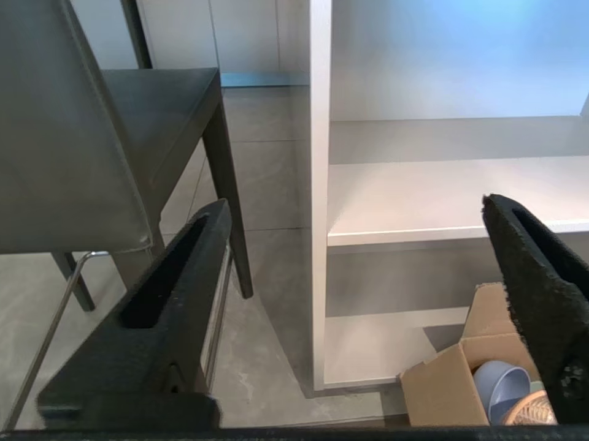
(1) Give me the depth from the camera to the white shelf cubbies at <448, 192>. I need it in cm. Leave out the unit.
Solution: 55
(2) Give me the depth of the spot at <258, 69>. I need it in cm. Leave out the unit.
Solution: 217
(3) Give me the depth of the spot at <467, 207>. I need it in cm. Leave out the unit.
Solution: 52
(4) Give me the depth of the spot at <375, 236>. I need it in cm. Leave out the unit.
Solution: 49
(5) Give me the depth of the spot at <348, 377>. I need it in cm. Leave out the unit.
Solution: 70
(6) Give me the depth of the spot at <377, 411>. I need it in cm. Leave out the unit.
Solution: 77
